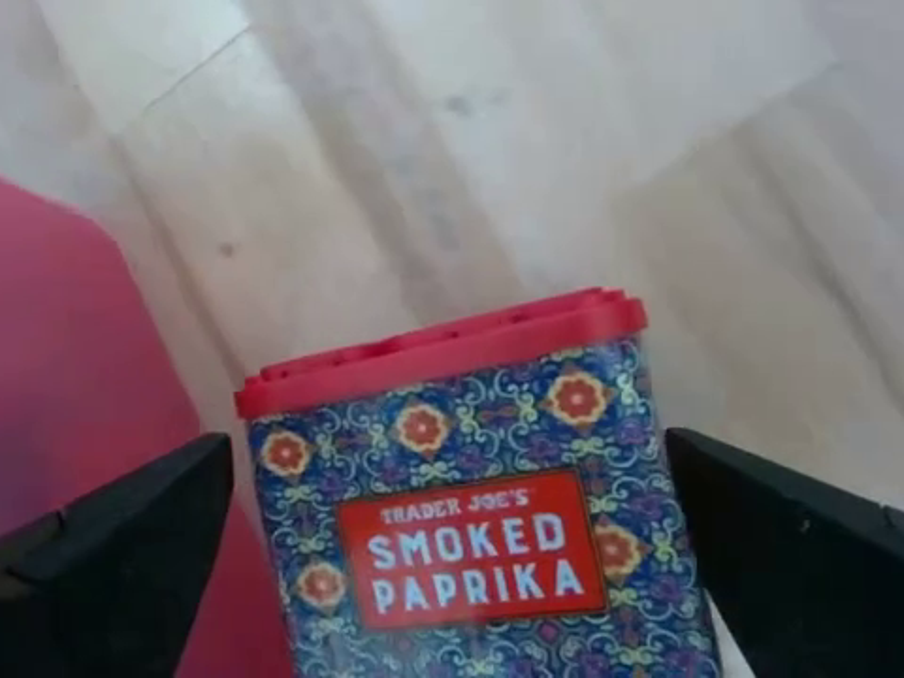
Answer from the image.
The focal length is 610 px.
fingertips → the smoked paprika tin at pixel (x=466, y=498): 1.8cm
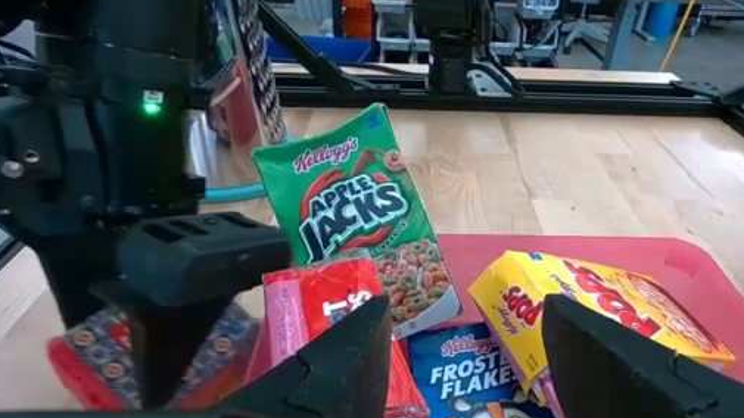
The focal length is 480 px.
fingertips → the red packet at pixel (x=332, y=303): 6.9cm
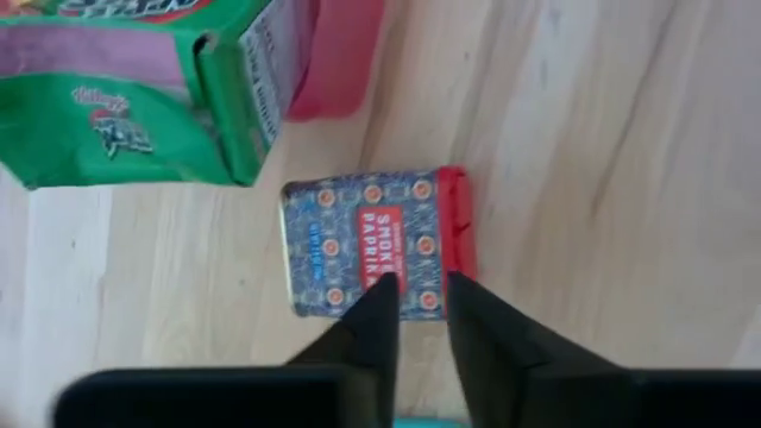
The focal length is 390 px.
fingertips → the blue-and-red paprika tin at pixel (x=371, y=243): 6.4cm
